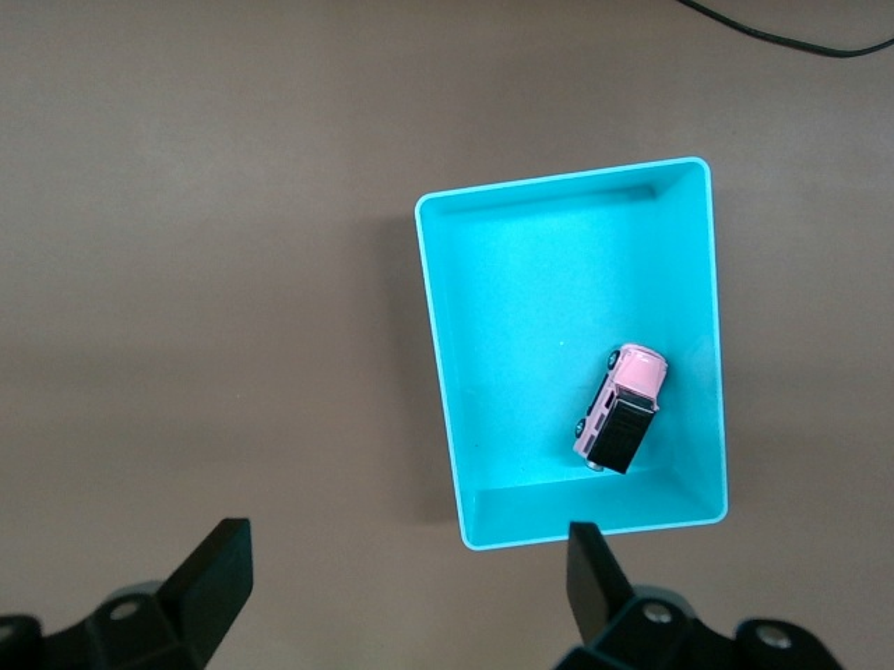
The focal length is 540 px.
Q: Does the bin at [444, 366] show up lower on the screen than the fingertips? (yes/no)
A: no
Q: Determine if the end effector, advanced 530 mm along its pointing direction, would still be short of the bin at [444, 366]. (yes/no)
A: no
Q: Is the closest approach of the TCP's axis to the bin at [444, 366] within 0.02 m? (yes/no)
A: yes
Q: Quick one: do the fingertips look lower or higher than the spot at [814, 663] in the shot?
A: higher
